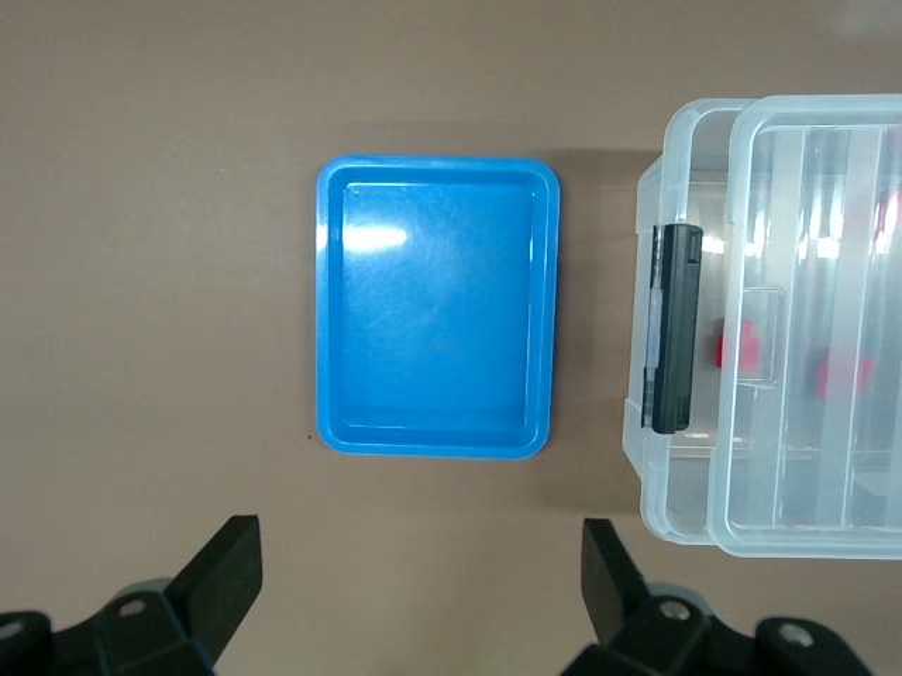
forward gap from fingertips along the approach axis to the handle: 11.9 in
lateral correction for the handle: Right: 7.6 in
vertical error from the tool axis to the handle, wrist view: Up: 1.9 in
